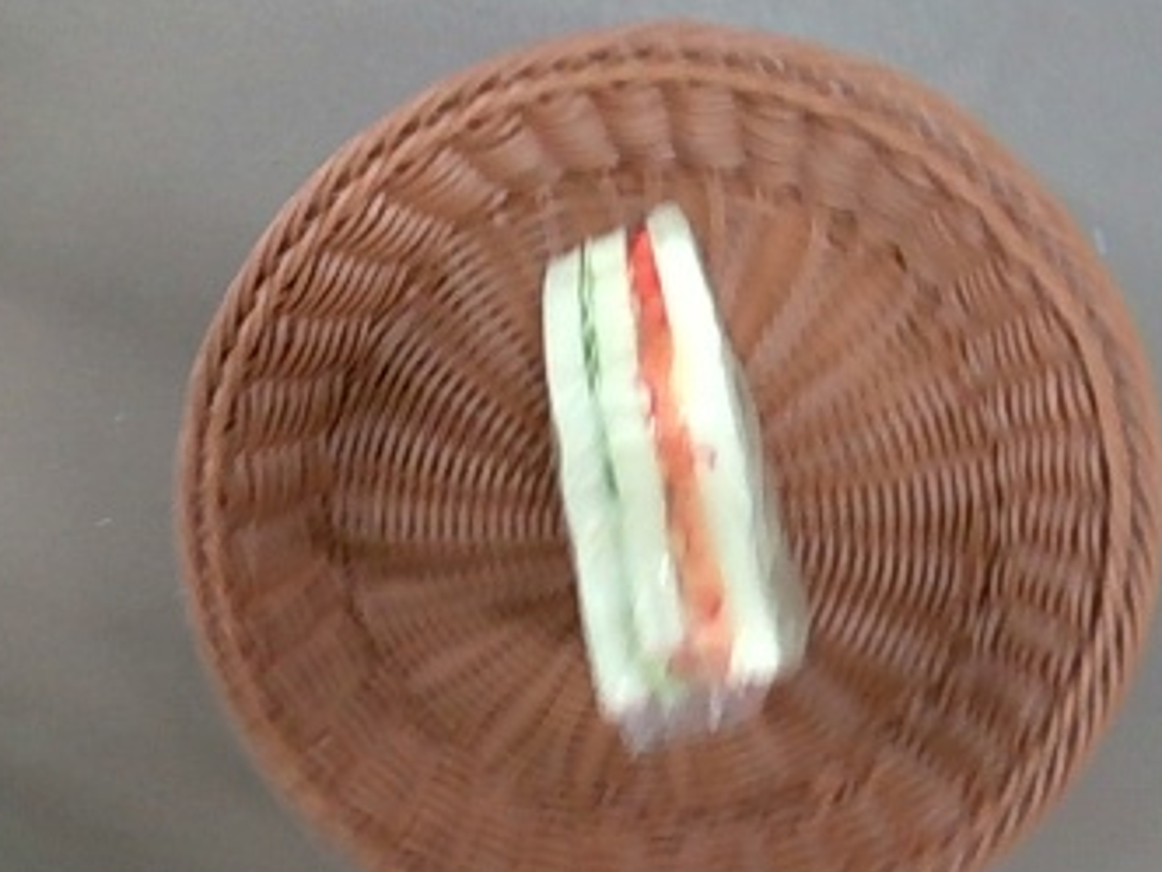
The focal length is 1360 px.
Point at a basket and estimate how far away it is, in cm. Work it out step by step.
Location: (932, 330)
Edge pixels: (183, 499), (1160, 499)
Apparent span = 1160 − 183 = 977 px
True span ≈ 28.7 cm
Depth = focal length × true span ÷ apparent span = 1360 × 28.7 ÷ 977 = 40.0 cm
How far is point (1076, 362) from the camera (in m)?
0.376
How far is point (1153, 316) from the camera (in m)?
0.423
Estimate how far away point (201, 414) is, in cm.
41.0
